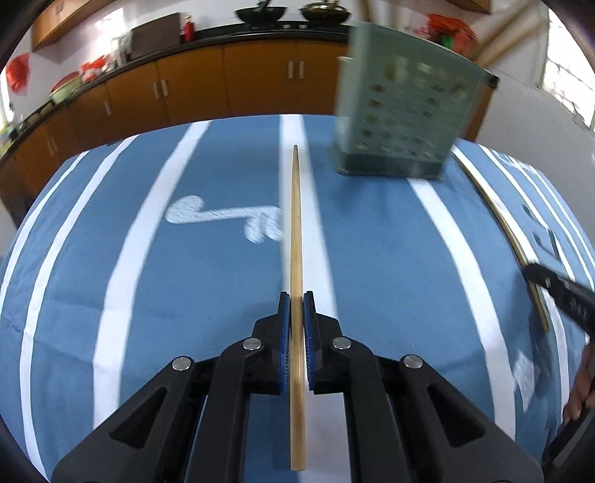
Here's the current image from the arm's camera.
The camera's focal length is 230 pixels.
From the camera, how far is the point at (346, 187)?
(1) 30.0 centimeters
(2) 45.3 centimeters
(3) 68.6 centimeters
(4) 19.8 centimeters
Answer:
4
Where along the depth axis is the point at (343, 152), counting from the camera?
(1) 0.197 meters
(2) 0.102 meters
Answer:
1
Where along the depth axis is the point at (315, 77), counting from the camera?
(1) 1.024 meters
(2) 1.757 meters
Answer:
1
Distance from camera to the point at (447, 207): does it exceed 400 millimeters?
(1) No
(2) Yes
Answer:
1
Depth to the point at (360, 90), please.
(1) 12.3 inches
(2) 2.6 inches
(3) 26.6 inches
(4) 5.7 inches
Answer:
4
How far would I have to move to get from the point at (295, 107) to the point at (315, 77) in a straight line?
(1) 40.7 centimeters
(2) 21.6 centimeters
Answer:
2
